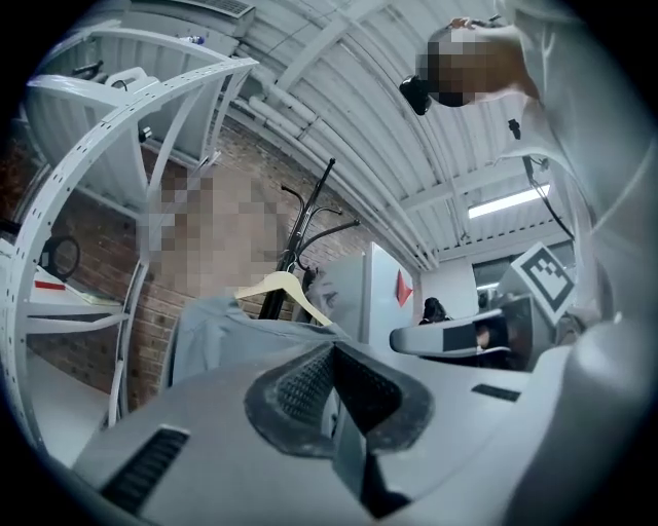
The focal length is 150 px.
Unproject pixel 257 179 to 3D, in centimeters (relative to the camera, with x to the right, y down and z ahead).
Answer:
(-53.1, -62.5, 98.3)

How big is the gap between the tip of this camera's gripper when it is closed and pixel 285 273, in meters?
0.321

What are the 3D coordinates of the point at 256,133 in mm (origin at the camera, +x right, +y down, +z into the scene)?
(-646, -1152, 1033)

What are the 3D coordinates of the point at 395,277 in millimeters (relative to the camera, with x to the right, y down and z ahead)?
(311, 62, 719)

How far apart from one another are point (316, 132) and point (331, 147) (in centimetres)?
19.5

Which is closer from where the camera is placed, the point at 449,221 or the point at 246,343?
the point at 246,343

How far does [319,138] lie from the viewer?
1.090m

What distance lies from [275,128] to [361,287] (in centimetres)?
134.9

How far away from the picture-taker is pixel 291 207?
1.151 m

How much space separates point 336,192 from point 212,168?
3.947 ft

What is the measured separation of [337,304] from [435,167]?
191.0cm

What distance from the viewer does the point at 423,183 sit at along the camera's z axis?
167.5cm

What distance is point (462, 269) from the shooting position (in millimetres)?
2643

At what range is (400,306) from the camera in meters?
0.707

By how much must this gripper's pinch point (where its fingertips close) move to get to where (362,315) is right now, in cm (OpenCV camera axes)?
(11.1, 13.9, 45.5)

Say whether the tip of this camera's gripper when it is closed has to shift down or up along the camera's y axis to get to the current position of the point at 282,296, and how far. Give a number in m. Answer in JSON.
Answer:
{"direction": "down", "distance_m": 0.041}

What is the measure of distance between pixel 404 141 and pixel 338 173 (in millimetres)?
796

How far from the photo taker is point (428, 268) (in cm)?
293.6

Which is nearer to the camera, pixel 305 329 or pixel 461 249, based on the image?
pixel 305 329

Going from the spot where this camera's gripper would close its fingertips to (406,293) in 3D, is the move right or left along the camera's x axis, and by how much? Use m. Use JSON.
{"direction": "right", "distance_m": 0.371}

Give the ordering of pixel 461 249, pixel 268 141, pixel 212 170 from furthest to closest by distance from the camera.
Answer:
pixel 461 249 → pixel 268 141 → pixel 212 170

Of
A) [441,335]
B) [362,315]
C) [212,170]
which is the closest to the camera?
[441,335]

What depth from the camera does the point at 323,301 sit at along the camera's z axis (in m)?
0.486

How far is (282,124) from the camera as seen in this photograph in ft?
3.051

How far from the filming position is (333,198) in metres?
1.550

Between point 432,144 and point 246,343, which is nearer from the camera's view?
point 246,343

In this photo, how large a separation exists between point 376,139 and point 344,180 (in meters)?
0.575
